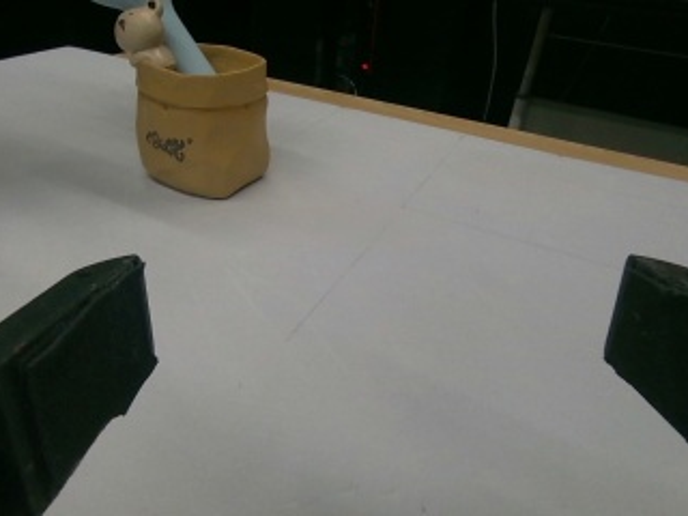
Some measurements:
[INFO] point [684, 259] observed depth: 26.2 centimeters.
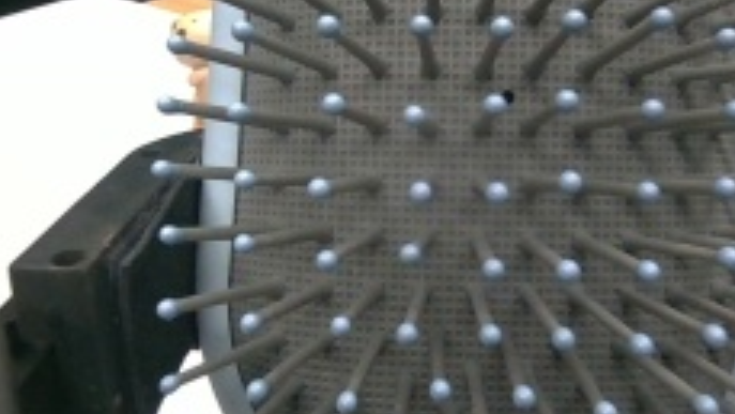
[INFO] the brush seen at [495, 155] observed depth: 8.3 centimeters.
